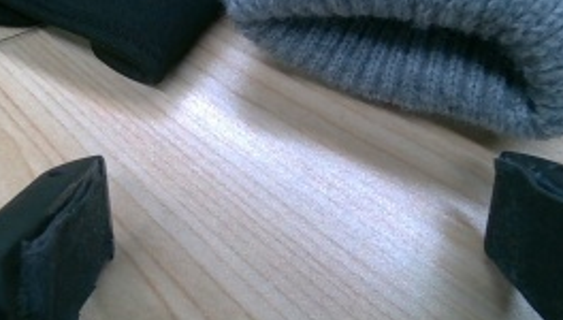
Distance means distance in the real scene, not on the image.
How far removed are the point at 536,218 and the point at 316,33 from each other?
63 mm

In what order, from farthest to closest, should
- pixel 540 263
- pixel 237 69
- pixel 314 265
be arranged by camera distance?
pixel 237 69
pixel 314 265
pixel 540 263

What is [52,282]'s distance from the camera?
0.062 m

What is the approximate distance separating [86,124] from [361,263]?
74 millimetres

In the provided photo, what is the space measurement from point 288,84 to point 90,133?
0.052m

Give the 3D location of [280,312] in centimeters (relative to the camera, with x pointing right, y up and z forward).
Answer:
(0.0, -3.2, 9.9)

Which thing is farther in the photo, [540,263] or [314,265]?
[314,265]

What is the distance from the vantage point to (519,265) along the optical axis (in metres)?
0.083

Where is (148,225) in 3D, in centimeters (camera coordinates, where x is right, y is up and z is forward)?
(-3.0, -1.5, 10.3)

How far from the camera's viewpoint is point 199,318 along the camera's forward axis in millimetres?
96

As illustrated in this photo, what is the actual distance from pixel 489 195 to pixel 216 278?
67mm

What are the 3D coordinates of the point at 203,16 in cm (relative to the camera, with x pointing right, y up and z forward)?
(-2.1, 3.8, 12.0)

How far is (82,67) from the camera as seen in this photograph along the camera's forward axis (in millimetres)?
121

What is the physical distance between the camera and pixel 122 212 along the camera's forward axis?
104mm

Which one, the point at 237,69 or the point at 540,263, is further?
the point at 237,69

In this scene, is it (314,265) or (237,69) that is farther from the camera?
(237,69)

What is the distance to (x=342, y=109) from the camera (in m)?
0.120

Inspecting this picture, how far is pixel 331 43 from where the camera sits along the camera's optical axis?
113 mm

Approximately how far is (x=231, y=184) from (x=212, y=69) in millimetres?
34

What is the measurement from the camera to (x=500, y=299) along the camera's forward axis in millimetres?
104

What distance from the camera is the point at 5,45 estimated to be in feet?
0.402

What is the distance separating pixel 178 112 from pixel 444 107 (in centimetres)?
6.5

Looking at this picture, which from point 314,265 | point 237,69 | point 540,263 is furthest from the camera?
point 237,69
